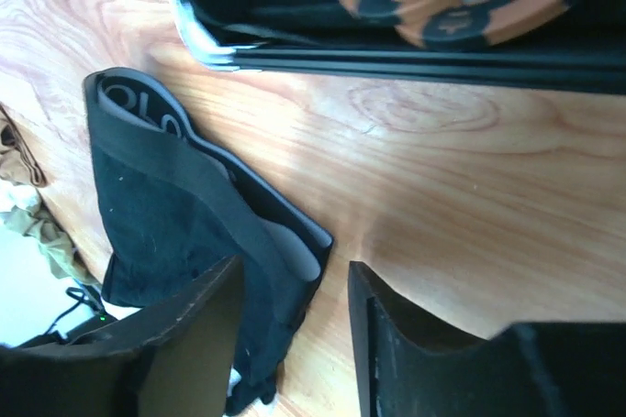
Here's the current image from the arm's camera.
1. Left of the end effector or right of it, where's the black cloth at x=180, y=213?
left
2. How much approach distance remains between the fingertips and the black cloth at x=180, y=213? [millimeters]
56 millimeters
